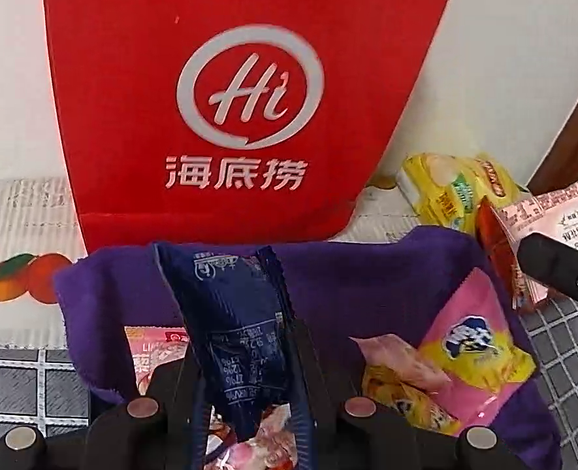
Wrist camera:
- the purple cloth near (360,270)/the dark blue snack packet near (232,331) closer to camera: The dark blue snack packet.
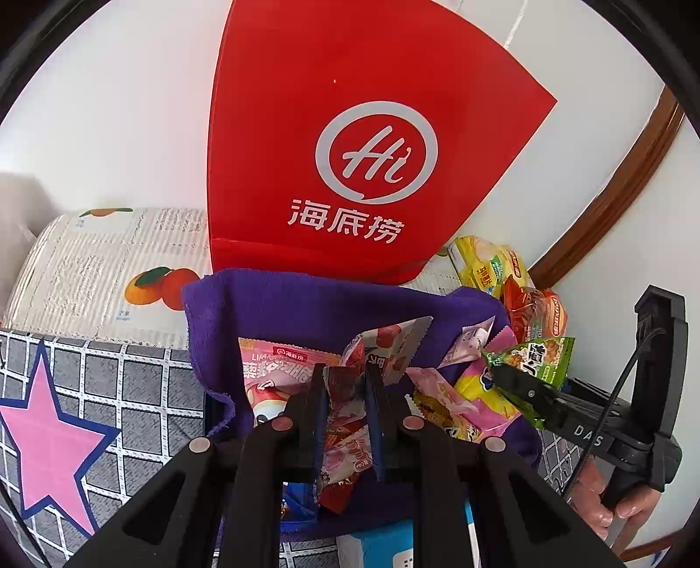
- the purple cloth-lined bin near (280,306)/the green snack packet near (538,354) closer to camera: The green snack packet.
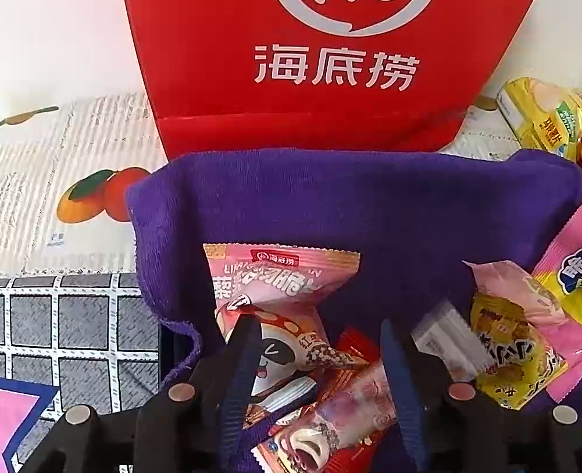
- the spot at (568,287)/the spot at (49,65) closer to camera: The spot at (568,287).
